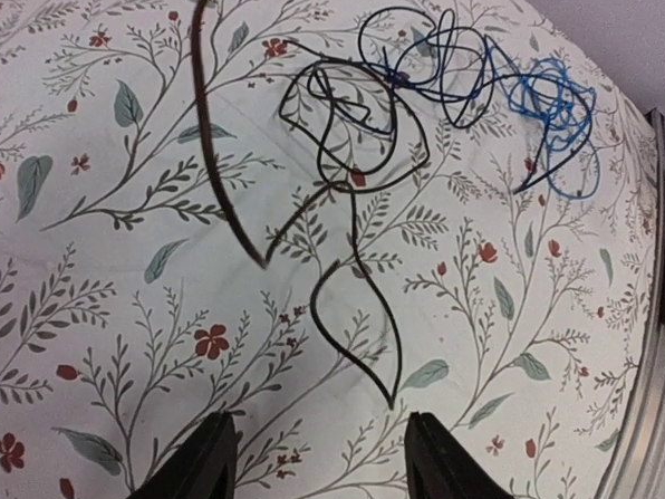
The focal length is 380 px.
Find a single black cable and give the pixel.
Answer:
(315,303)

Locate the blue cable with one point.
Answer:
[552, 109]

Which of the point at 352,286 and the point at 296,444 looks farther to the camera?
the point at 352,286

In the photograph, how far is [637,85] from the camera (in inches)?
13.74

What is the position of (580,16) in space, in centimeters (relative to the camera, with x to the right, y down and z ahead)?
(29.5, -27.0, 32.3)

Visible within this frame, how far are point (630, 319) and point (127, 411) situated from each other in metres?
0.31

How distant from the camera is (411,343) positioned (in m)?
0.16

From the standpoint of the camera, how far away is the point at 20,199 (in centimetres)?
13.3

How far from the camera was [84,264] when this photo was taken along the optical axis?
0.14 metres

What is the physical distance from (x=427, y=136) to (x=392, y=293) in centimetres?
9.4

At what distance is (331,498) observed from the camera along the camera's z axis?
5.27 inches

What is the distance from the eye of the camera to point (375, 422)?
14.9 centimetres

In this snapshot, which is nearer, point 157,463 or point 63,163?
point 157,463

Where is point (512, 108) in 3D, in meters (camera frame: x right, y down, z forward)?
(0.128, -0.098, 0.235)

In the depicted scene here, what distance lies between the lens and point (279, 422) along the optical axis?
0.14 meters

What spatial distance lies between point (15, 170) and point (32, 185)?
16 millimetres

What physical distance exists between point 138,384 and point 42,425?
48 mm

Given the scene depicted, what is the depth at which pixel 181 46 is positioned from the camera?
0.18m
